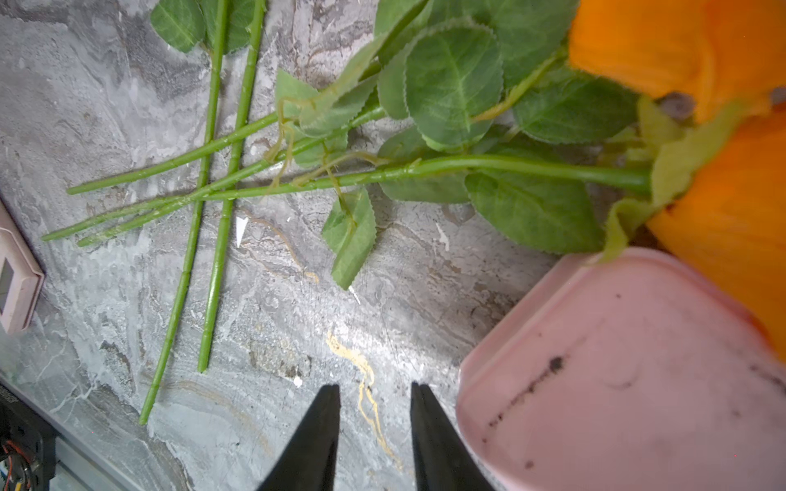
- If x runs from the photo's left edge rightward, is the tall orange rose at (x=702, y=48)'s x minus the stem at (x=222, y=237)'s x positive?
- Yes
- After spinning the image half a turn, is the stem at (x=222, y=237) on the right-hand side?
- Yes
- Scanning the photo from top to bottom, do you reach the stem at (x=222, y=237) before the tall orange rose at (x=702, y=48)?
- No
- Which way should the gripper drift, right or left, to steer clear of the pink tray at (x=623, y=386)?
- Left
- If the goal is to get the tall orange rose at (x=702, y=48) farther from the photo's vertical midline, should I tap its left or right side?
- Left
